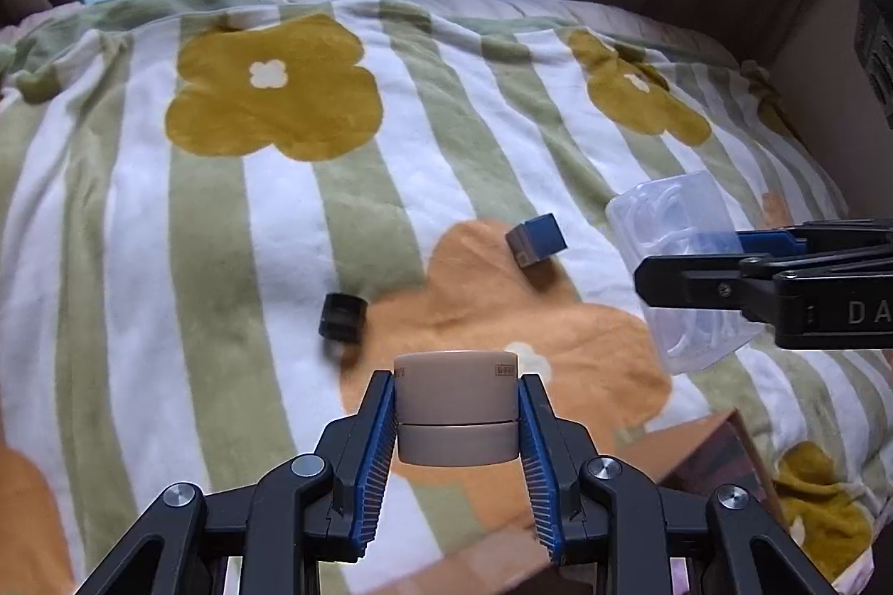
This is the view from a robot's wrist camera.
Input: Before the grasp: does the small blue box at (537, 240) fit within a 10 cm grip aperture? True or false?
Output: true
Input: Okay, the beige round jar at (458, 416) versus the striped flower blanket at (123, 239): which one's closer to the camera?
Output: beige round jar
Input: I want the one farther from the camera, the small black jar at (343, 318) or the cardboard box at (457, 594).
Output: small black jar
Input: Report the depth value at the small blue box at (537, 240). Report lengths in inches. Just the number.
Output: 15.8
